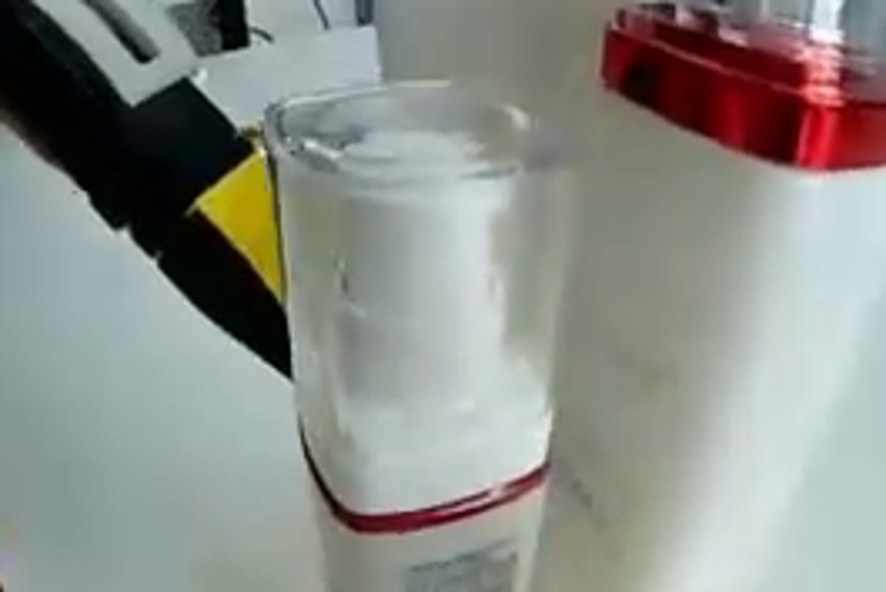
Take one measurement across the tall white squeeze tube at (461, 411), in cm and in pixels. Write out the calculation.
True size ~ 2.8 cm
Opposite edges: (301, 428), (551, 402)
Size in pixels = sqrt((551 - 301)**2 + (428 - 402)**2) = 251 px
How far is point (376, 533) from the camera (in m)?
0.08
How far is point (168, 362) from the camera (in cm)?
23.8
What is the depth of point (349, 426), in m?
0.07
